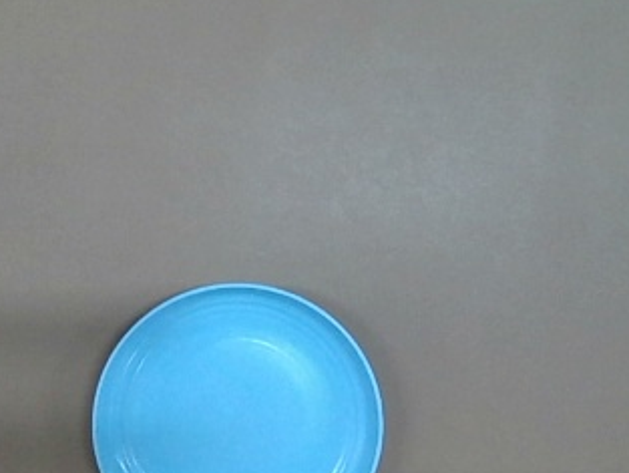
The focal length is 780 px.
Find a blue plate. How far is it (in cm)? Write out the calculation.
Position in the image: (240, 427)
Endpoints: (93, 425), (382, 425)
Apparent span = 382 − 93 = 289 px
True span ≈ 19.7 cm
Depth = focal length × true span ÷ apparent span = 780 × 19.7 ÷ 289 = 53.2 cm
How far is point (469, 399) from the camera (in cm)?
54.5
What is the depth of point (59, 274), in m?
0.540
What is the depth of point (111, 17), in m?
0.518
